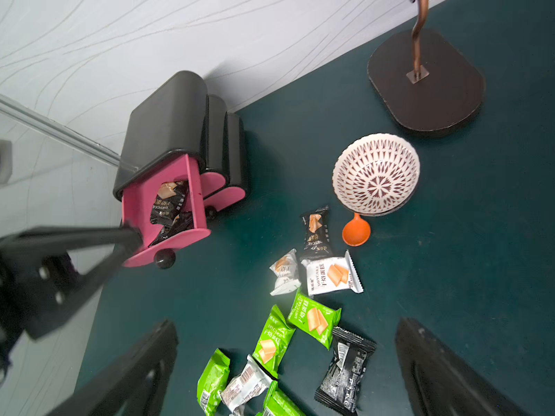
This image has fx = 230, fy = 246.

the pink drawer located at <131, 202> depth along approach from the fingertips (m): 0.318
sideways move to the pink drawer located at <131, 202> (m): 0.274 left
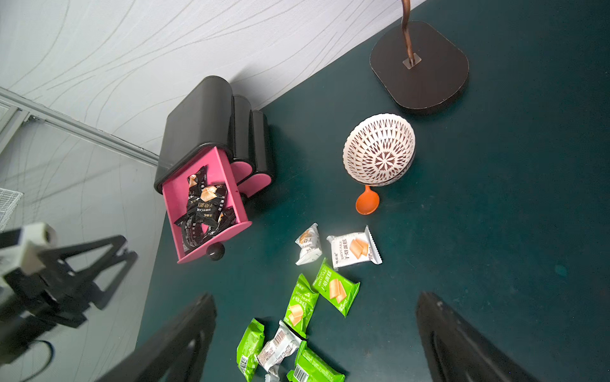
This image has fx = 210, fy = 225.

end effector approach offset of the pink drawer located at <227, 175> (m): 0.307
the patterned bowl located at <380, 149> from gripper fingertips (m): 0.327
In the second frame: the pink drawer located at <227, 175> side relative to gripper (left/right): left
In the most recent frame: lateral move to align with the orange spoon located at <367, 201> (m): 0.097 right
